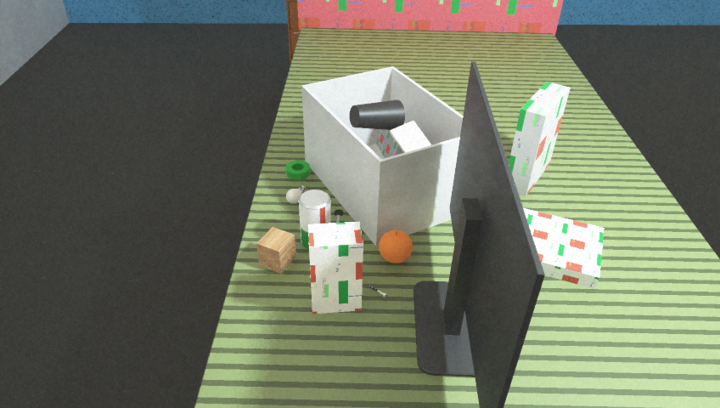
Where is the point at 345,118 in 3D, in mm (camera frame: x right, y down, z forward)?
(-37, -225, 1441)

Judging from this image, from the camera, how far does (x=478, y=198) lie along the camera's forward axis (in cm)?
88.1

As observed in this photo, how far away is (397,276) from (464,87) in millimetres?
937

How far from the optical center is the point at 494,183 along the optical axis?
770 mm

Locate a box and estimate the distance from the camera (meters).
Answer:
(335, 267), 0.975 meters

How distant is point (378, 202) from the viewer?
1.128 meters

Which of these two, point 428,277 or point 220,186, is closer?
point 428,277

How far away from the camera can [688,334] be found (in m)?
1.022

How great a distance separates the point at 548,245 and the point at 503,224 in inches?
19.94

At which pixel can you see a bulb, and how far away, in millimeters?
(295, 195), 1293 millimeters

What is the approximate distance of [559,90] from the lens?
1326mm

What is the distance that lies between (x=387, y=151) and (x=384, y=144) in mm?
33

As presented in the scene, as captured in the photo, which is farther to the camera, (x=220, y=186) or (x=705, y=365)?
(x=220, y=186)

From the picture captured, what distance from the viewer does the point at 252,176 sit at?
284.1 centimetres

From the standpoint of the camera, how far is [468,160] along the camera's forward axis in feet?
3.238

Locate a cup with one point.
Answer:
[378, 115]

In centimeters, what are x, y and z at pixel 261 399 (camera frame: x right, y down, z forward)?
(-16.2, 32.1, 89.6)

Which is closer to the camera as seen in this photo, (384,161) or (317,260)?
(317,260)

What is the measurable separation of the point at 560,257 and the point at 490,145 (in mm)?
441

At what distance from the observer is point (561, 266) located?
1.112m
